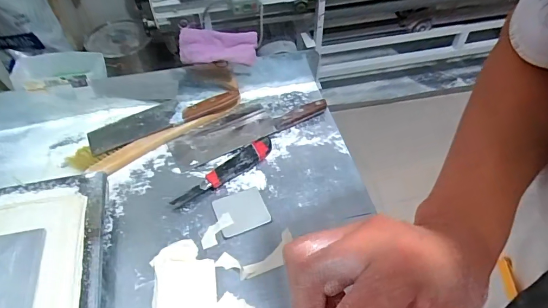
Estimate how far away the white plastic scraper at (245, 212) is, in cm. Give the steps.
Opposite edges: (217, 219), (264, 201)
Physical size ≈ 8.4 cm
Size in pixels = √((264 - 217)² + (219 - 201)²) = 50 px
Focal length ≈ 380 px
Distance from the camera = focal length · physical size / size in pixels = 380 · 8.4 / 50 = 63.8 cm
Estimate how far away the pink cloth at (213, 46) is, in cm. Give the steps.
Opposite edges: (178, 43), (257, 45)
Physical size ≈ 15.8 cm
Size in pixels = √((257 - 178)² + (45 - 43)²) = 79 px
Distance from the camera = focal length · physical size / size in pixels = 380 · 15.8 / 79 = 76.0 cm
